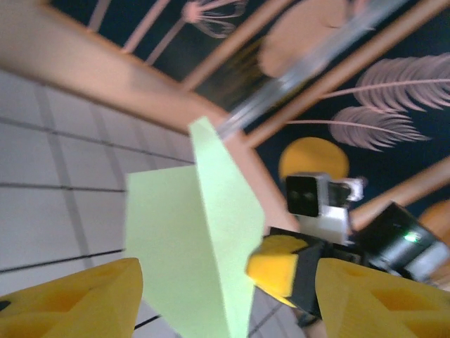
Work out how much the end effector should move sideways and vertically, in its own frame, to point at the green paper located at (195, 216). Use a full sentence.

Move the gripper 25 mm to the left and 62 mm down.

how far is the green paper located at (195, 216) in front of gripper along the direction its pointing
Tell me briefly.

Approximately 118 mm.

